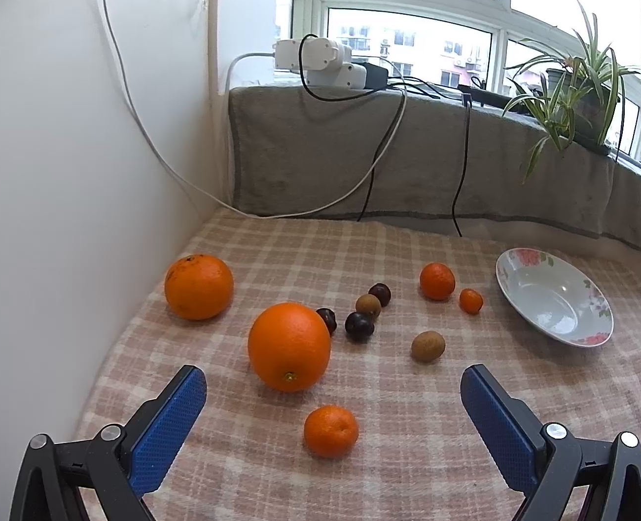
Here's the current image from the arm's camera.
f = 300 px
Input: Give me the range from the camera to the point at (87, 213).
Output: I'd say 210 mm.
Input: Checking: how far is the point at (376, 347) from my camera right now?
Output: Estimated at 269 mm.
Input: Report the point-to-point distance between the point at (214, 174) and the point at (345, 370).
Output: About 361 mm, straight-line.
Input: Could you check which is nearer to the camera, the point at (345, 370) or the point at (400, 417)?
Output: The point at (400, 417), I think.
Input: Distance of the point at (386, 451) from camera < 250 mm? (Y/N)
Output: Y
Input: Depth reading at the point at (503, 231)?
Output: The camera is 445 mm from the point at (503, 231).
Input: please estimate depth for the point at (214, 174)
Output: I'd say 449 mm.
